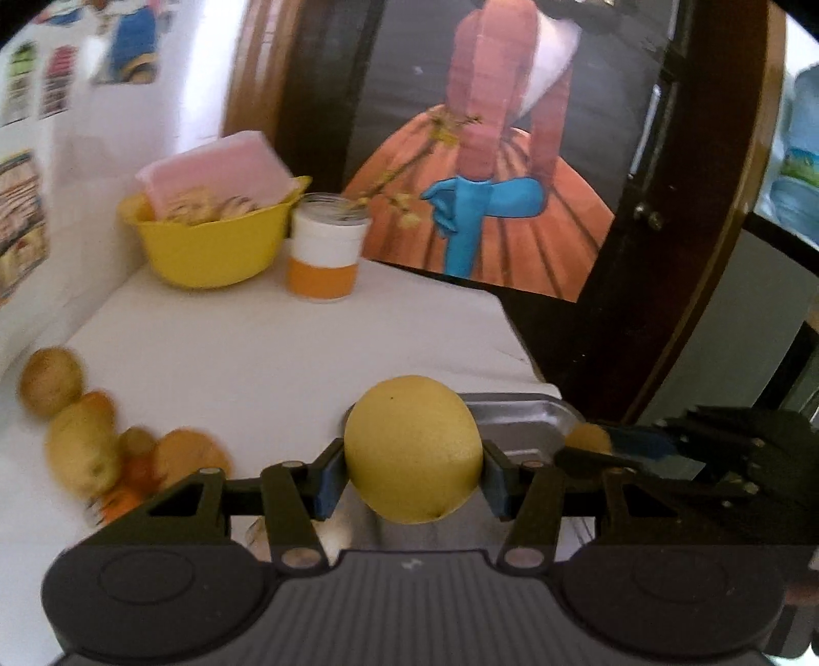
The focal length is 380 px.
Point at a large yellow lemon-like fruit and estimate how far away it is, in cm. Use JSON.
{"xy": [413, 452], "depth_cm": 12.0}
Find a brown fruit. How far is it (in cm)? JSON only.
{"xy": [183, 452], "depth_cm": 17.2}
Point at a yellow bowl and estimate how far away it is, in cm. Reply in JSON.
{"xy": [220, 253], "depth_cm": 32.6}
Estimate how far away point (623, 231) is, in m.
0.76
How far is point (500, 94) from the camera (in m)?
0.58
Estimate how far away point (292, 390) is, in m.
0.29
